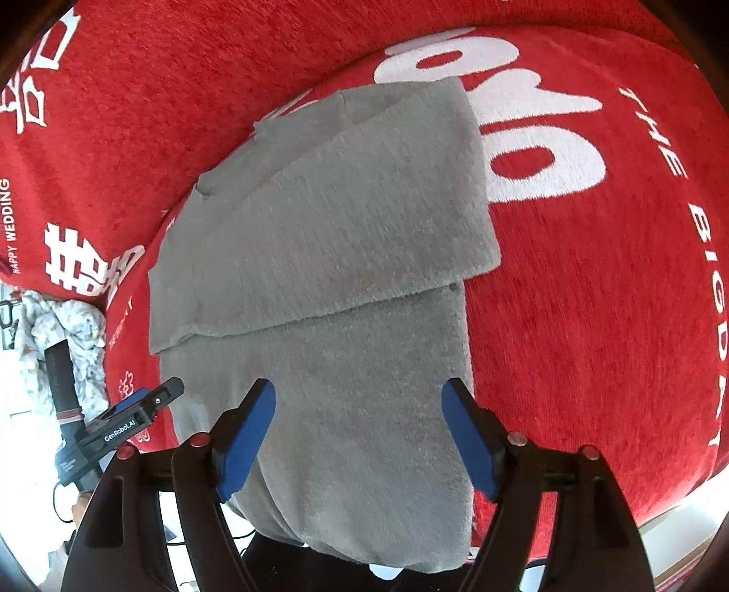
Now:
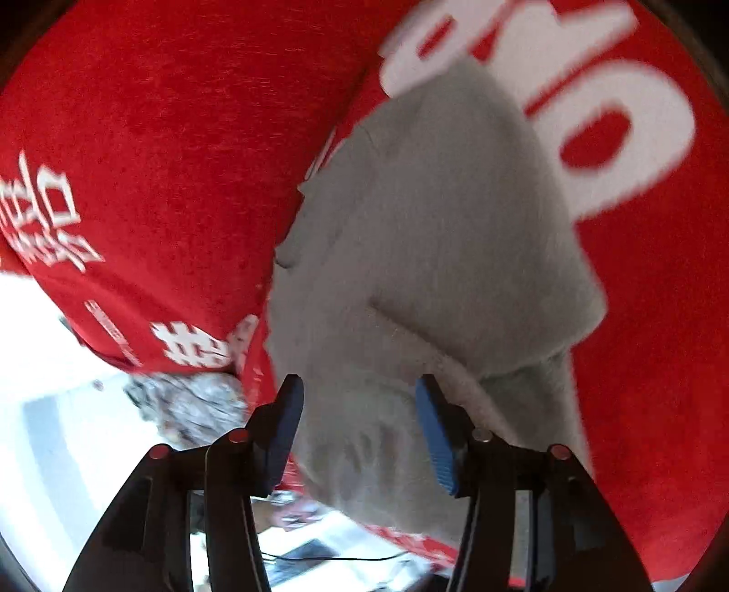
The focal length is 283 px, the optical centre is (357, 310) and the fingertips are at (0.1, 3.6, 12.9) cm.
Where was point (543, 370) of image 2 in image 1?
[443, 296]
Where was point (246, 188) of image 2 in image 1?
[213, 105]
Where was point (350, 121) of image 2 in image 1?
[330, 89]
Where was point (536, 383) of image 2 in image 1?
[433, 308]
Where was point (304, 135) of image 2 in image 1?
[289, 82]
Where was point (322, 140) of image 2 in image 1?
[295, 94]
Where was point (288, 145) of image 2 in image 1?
[271, 84]
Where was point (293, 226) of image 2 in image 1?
[229, 157]
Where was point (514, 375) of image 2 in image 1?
[416, 298]
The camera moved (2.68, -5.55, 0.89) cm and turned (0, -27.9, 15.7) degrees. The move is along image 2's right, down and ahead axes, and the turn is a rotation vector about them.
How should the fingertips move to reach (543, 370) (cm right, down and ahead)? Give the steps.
Same point in image 1: (443, 296)
Lens distortion: too large to triangulate
Estimated depth: about 11.4 cm
Right of the camera: about 9.1 cm
Down from the camera: about 2.9 cm
From the fingertips = (right, down, depth) - fingertips = (9.1, 2.9, 11.4) - (0.1, 3.6, 12.9) = (9.0, -0.7, -1.5) cm
Would closing now pinch that exact spot? no
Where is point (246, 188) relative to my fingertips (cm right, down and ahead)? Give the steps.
Same point in image 1: (213, 105)
Lens distortion: too large to triangulate
Estimated depth: about 25.5 cm
Right of the camera: about -11.3 cm
Down from the camera: about -12.6 cm
From the fingertips = (right, down, depth) - fingertips = (-11.3, -12.6, 25.5) - (0.1, 3.6, 12.9) = (-11.4, -16.2, 12.6) cm
Would closing now pinch that exact spot? no
